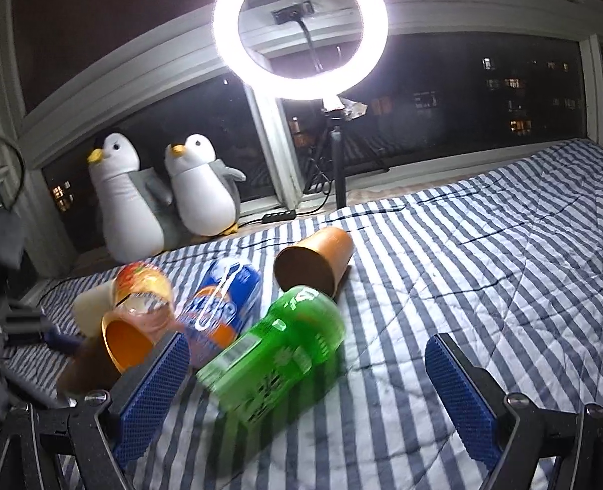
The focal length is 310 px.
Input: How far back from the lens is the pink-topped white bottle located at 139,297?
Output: 29.9 centimetres.
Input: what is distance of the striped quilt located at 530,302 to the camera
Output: 23.1 centimetres.
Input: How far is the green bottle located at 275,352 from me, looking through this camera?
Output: 21.6 centimetres.
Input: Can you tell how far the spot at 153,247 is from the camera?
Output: 57.4 centimetres.
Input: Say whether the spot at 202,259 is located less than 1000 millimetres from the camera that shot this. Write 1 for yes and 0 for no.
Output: 1
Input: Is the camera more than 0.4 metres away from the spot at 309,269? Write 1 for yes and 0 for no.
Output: 0
